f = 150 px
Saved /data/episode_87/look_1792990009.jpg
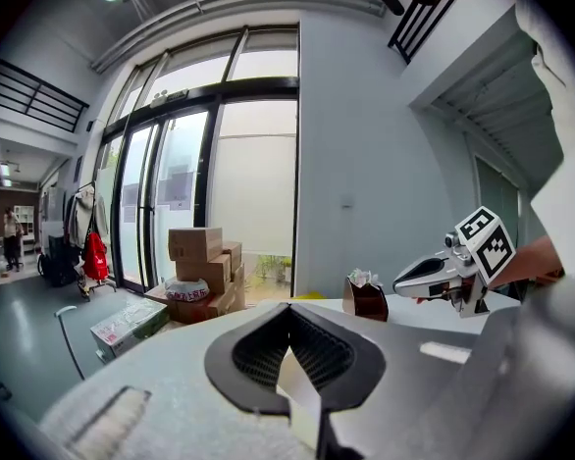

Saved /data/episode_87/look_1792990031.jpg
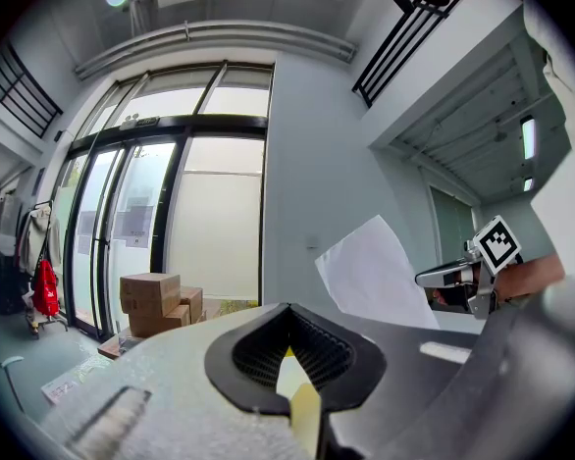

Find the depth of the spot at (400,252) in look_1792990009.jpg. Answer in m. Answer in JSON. {"answer_m": 1.097}
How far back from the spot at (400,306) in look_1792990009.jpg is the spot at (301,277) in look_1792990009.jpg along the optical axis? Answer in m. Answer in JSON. {"answer_m": 0.629}
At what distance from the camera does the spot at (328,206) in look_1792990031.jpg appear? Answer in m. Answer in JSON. {"answer_m": 1.233}
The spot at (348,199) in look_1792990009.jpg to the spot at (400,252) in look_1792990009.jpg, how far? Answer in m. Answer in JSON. {"answer_m": 0.661}
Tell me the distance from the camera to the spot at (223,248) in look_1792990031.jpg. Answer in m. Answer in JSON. {"answer_m": 1.257}
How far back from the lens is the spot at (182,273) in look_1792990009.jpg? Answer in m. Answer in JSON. {"answer_m": 0.666}
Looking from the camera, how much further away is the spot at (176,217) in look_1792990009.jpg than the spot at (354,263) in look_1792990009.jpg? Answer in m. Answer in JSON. {"answer_m": 0.296}
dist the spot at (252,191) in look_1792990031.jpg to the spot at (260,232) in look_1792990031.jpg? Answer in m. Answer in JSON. {"answer_m": 0.439}
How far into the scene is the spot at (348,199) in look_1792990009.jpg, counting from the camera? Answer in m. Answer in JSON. {"answer_m": 1.089}
